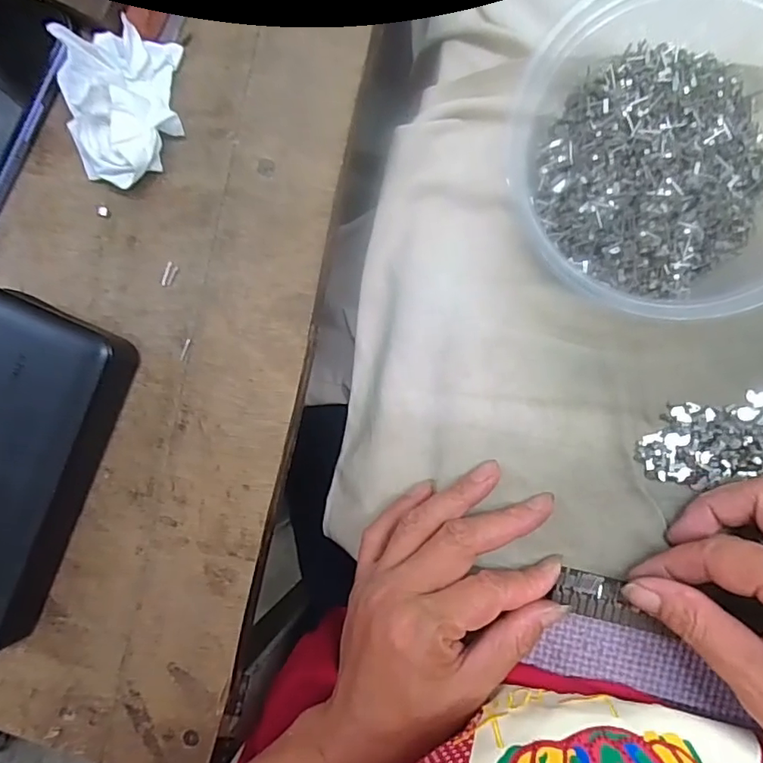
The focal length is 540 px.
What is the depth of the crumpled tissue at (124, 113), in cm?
23.6
